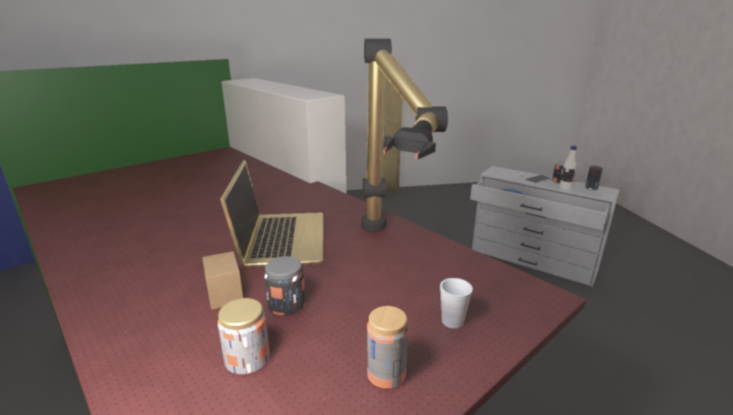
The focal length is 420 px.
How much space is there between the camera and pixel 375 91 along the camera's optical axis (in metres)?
1.147

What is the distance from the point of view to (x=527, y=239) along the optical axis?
2.468 meters

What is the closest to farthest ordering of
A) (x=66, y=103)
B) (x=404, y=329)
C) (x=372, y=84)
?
(x=404, y=329)
(x=372, y=84)
(x=66, y=103)

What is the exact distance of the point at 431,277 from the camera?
1102mm

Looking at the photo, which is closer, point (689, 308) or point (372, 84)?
point (372, 84)

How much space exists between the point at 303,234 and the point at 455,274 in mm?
475

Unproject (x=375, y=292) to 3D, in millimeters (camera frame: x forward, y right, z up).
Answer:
(1041, 22, -210)

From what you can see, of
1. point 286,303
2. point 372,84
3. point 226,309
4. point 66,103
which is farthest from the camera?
point 66,103

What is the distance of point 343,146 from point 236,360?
1.169 m

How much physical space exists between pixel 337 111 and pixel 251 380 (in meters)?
1.186

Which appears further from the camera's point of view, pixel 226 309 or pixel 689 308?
pixel 689 308

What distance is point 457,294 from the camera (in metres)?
0.943

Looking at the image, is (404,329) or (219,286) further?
(219,286)

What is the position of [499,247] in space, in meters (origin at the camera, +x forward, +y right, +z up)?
(2.592, 0.815, -0.247)

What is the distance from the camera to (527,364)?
181.7cm

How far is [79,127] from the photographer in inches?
69.86

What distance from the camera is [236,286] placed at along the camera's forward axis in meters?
0.981

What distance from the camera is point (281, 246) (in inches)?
48.21

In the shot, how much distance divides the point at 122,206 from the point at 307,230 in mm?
726

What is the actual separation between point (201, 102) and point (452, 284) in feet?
5.479

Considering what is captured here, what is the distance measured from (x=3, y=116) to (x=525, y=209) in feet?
7.704

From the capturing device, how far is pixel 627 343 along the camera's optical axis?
6.352 ft

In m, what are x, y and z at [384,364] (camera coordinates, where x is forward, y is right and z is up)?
(0.740, 0.031, -0.275)
